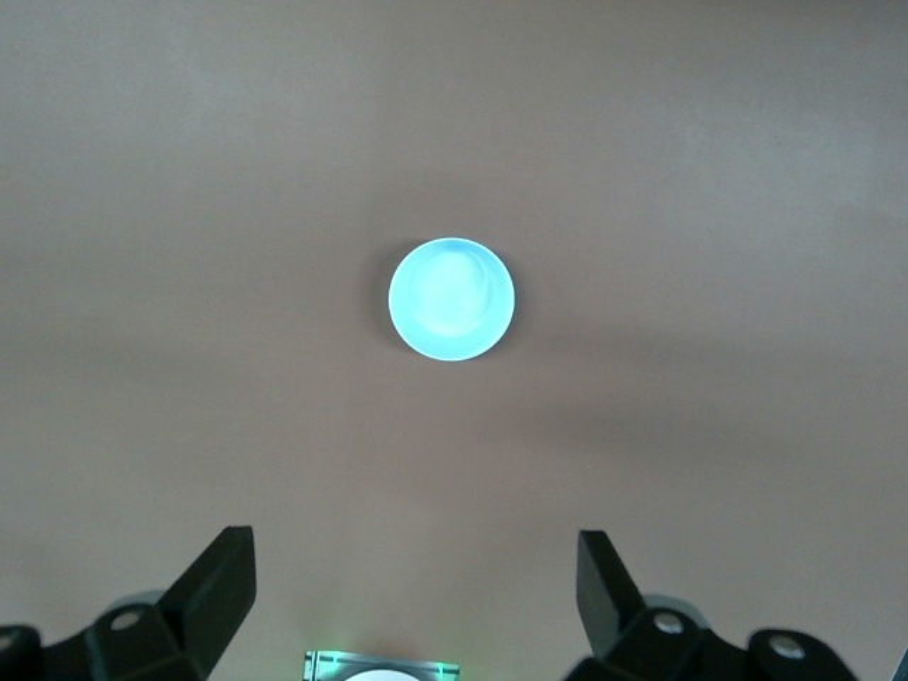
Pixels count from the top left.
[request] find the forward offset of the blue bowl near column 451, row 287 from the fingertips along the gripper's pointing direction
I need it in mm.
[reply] 407mm
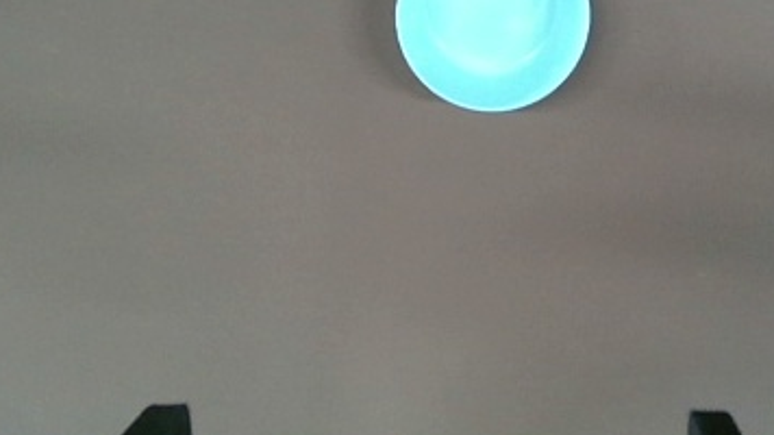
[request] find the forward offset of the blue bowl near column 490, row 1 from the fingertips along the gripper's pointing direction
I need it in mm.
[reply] 406mm
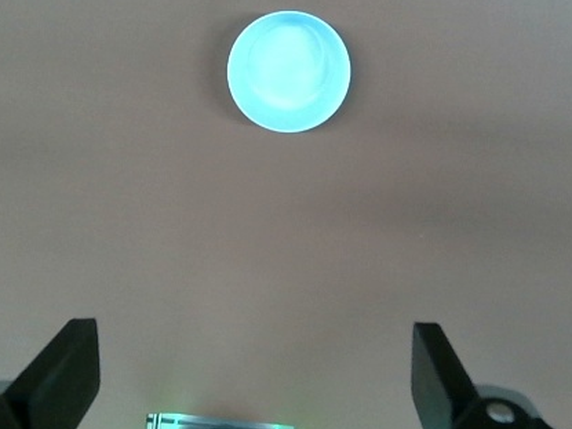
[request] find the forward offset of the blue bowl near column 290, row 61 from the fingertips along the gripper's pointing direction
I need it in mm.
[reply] 405mm
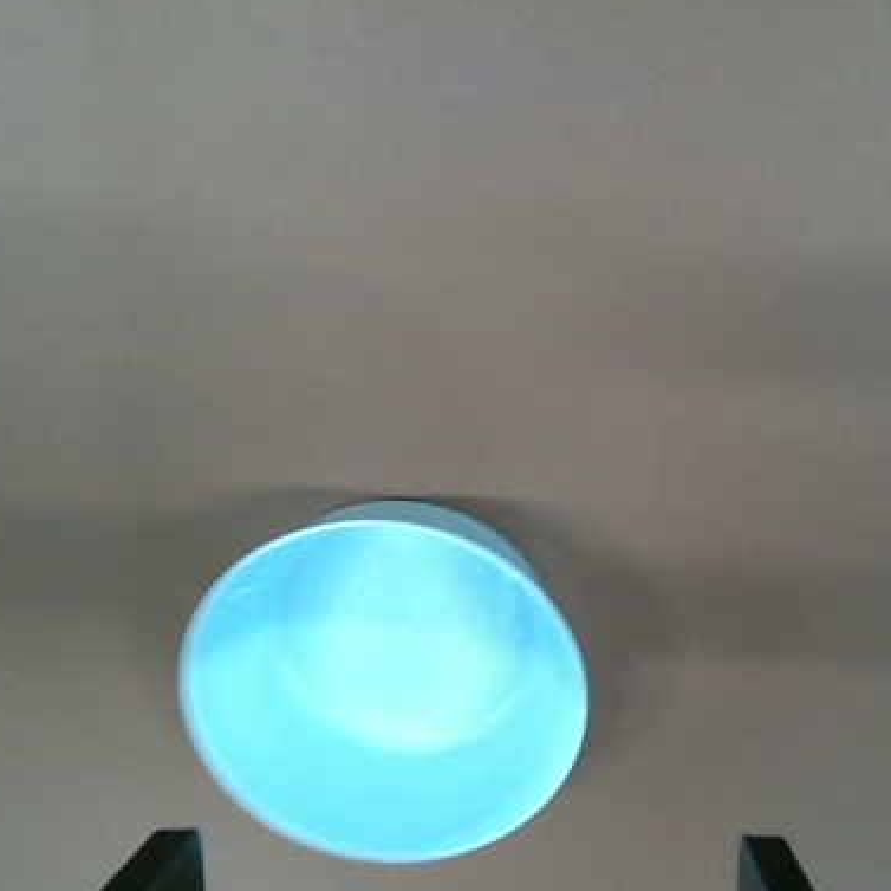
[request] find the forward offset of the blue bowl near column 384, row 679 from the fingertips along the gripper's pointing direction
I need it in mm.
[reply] 153mm
